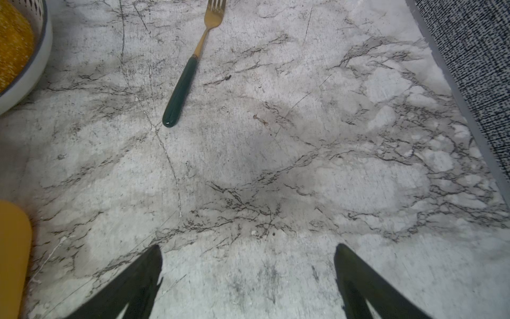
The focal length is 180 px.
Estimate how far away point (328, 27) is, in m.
0.24
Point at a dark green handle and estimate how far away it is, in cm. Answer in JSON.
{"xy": [174, 108], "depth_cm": 19.6}
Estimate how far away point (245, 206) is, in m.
0.18
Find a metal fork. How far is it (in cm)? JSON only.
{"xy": [215, 11], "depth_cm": 24.1}
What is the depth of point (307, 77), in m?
0.22
